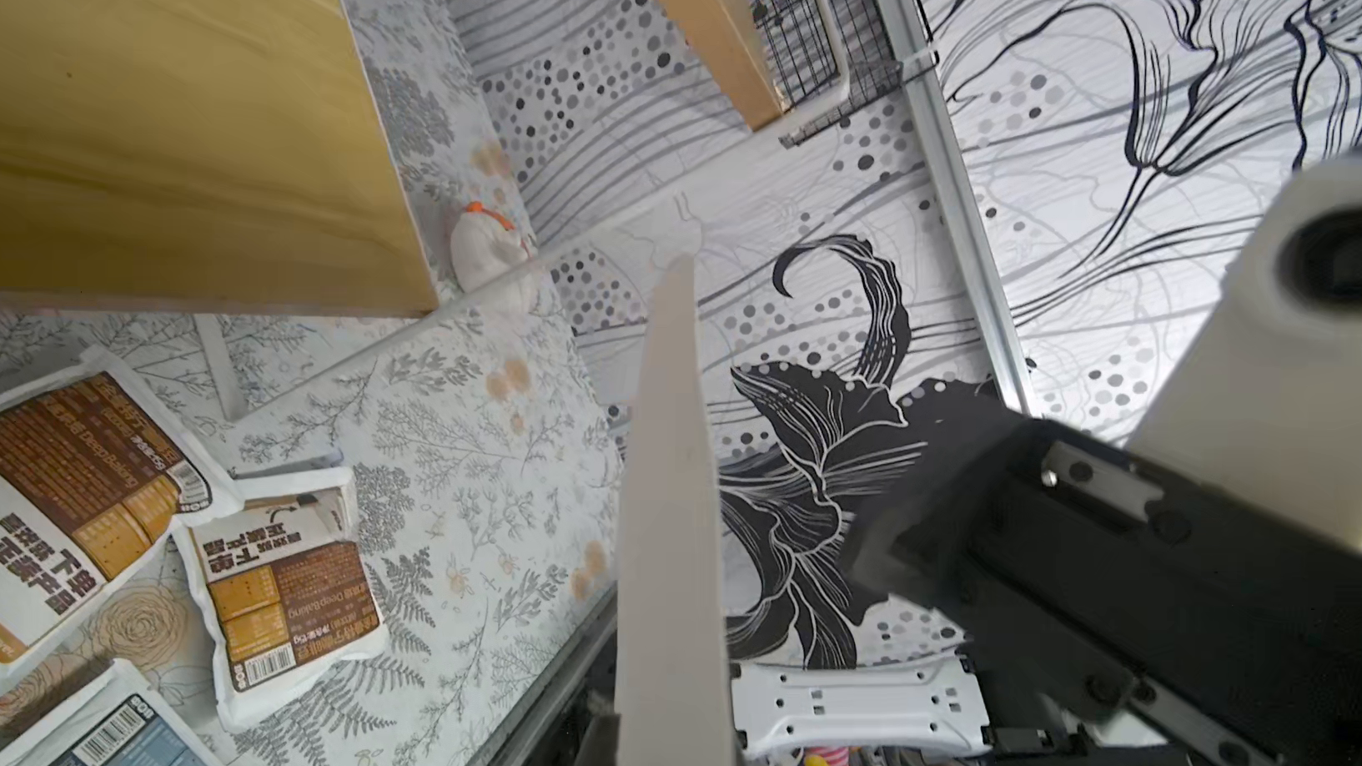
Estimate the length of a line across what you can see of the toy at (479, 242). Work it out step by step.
Physical size ≈ 6.4 cm
Endpoints: (451, 258), (514, 223)
Size in pixels = √((514 - 451)² + (258 - 223)²) = 72 px
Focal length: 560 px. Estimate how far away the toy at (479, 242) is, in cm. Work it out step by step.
Depth = focal length × physical size / size in pixels = 560 × 6.4 / 72 = 49.8 cm
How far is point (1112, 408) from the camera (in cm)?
59.4
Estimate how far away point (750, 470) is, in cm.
76.1
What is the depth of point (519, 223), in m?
0.676
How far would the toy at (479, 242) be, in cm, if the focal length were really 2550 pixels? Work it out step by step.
Depth = focal length × physical size / size in pixels = 2550 × 6.4 / 72 = 226.7 cm
